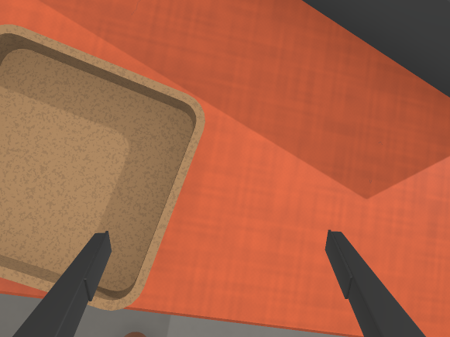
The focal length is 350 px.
how far forward along the approach axis is the tray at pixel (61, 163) relative to the finger tips

About 55 mm

fingertips to the spot at pixel (356, 204), forward component along the gripper's axis only?

About 70 mm

Do the fingers need to come up or go down in the wrist cam's view to aim at the tray?

Up

